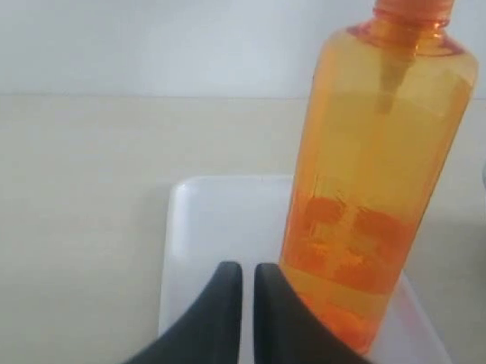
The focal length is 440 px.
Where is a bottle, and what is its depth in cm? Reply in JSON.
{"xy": [394, 81], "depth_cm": 22.5}
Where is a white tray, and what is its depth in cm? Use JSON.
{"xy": [224, 216], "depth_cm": 45.0}
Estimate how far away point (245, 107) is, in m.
0.680
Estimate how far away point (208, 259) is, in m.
0.397
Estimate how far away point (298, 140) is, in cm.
59.9
